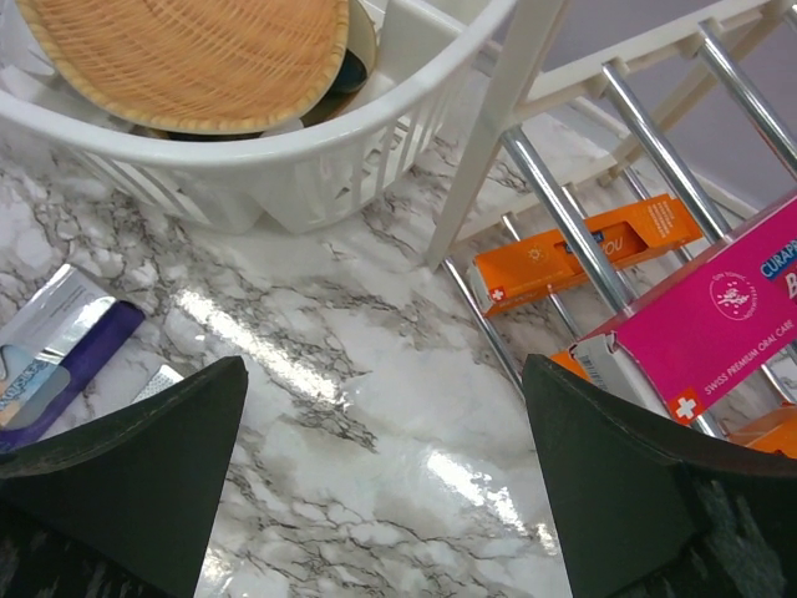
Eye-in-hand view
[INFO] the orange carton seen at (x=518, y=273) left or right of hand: right
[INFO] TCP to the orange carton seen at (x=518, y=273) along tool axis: 5.7 inches
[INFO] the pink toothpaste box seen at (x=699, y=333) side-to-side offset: right: 3.9 inches
